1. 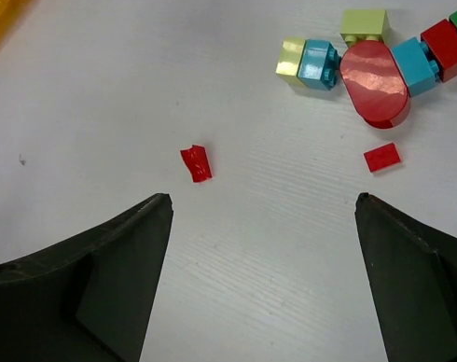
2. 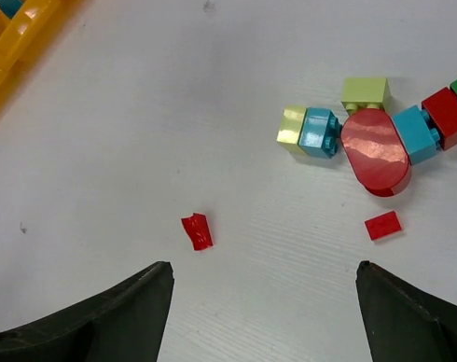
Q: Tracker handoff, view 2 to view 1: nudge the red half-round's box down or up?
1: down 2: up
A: 2
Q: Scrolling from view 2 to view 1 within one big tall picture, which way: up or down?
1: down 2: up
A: 1
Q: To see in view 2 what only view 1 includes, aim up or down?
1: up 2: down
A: 2
